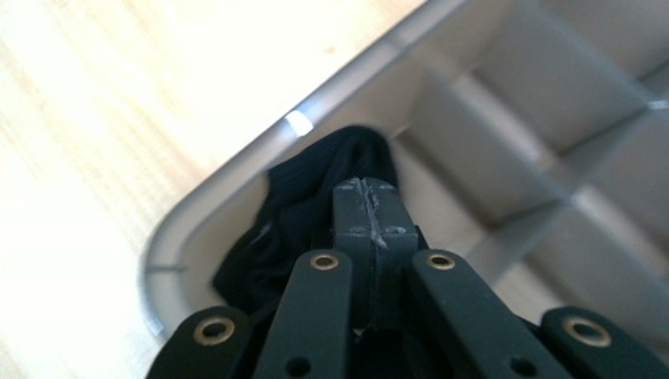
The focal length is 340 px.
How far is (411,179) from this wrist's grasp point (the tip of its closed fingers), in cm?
7.4

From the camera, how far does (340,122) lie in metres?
0.09

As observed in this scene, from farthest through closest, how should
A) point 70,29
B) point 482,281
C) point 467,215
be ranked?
1. point 70,29
2. point 467,215
3. point 482,281

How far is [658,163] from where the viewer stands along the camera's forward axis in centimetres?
15.3

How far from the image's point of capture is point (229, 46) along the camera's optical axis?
19.7 centimetres

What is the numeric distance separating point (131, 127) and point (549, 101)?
22.0 centimetres

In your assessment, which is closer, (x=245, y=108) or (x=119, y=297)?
(x=119, y=297)

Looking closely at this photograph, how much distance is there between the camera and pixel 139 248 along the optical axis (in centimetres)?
16.9

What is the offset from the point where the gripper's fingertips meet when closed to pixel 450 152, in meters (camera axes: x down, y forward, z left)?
(-0.024, 0.054, -0.048)

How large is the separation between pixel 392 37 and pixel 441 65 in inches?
1.99

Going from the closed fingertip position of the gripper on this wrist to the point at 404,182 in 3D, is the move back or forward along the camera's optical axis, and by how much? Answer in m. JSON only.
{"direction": "forward", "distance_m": 0.066}

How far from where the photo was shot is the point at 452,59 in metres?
0.15

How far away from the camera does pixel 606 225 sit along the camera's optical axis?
17.8 cm

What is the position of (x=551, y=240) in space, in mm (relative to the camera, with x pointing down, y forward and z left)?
(23, 152, -97)

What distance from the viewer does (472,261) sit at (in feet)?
0.53

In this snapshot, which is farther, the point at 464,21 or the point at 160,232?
the point at 464,21

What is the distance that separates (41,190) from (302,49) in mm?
156

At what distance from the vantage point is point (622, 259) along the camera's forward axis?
129 mm

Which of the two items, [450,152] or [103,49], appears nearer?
[450,152]

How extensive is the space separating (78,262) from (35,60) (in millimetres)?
119

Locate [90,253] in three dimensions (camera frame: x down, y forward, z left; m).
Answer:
(0.032, 0.167, 0.119)

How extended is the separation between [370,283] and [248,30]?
0.576 feet

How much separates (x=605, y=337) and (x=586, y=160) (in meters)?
0.12

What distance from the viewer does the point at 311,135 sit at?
10.3 cm

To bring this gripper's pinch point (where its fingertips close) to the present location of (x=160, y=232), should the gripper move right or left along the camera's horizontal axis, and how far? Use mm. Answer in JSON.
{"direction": "left", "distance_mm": 55}

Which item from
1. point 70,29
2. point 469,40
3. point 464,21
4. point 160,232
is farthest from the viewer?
point 70,29

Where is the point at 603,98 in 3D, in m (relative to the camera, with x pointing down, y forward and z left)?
(-0.040, 0.152, -0.121)
